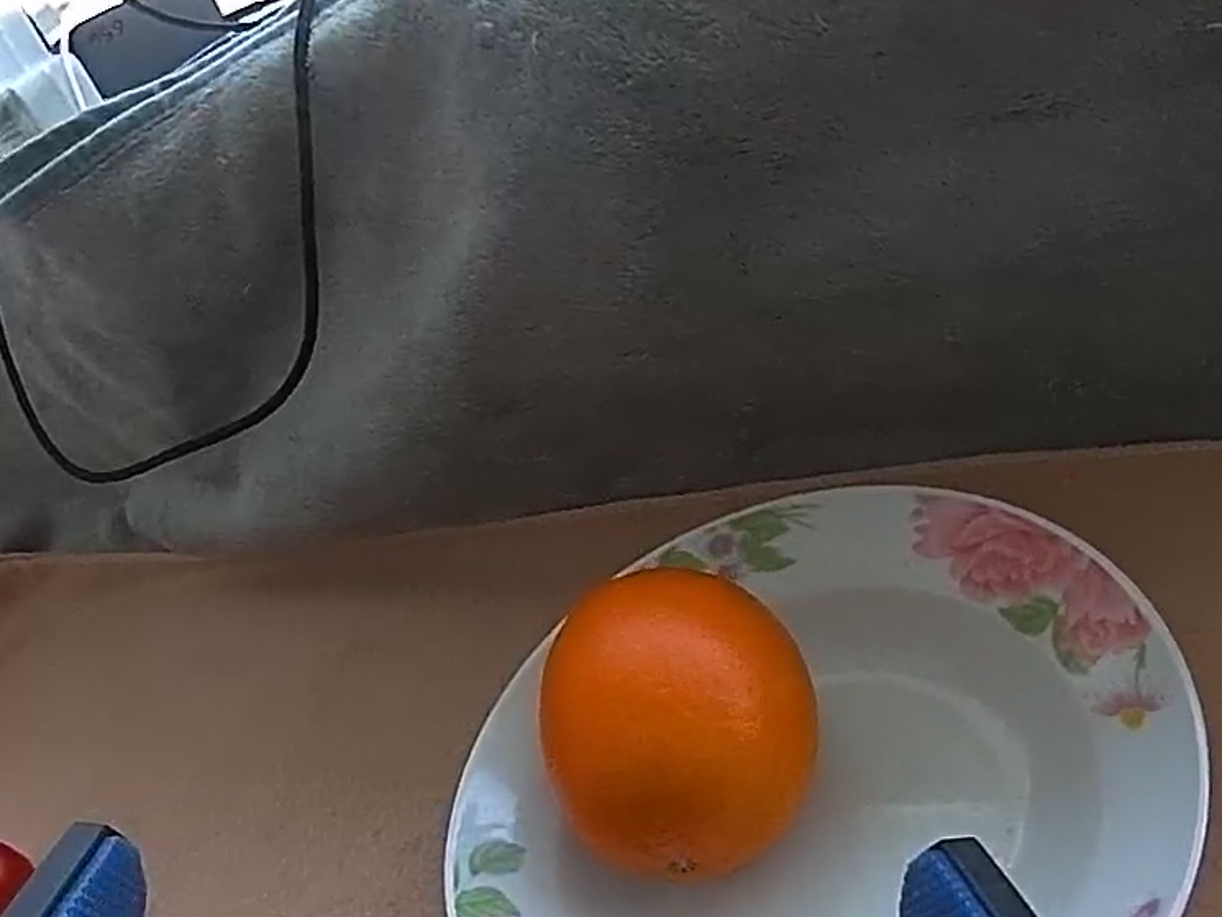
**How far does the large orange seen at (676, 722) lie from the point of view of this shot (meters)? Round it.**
0.21 meters

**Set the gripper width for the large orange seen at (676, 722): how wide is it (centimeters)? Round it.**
6 centimeters

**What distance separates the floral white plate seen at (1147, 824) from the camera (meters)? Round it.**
0.17 meters

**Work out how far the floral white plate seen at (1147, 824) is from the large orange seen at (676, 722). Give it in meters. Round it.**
0.10 meters

